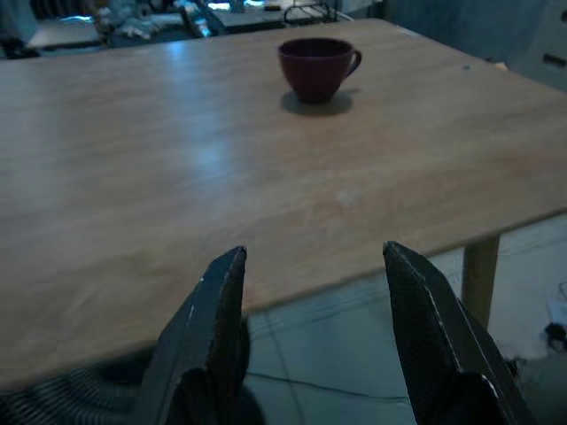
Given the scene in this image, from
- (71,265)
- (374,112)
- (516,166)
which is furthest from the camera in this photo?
(374,112)

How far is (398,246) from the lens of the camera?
10.4cm

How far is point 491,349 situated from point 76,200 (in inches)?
14.00

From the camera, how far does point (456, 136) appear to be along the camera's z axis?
0.39 metres

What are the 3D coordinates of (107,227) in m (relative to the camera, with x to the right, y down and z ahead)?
(-0.151, 0.013, 0.303)

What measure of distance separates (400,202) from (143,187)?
23.7 centimetres

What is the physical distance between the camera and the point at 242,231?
11.46 inches

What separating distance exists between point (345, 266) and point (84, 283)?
18.7 cm

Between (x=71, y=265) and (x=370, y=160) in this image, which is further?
(x=370, y=160)

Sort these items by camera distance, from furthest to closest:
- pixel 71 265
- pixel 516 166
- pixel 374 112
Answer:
pixel 374 112 → pixel 516 166 → pixel 71 265

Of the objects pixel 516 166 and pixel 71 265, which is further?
pixel 516 166

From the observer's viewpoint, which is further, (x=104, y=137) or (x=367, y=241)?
(x=104, y=137)

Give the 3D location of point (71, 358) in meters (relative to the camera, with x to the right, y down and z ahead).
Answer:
(-0.130, 0.087, 0.218)

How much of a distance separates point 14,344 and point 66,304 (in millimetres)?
35

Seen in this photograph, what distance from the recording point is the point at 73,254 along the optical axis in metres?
0.28

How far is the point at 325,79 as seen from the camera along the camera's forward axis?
0.42 m

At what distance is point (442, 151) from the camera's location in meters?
0.37

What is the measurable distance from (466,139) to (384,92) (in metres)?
0.14

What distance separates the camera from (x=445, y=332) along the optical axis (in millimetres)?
71

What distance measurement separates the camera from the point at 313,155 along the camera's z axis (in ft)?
1.23

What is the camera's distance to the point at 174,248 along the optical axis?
0.920 feet

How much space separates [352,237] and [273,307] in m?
0.08

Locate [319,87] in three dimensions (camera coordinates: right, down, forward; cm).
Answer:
(3.7, -14.8, 42.8)
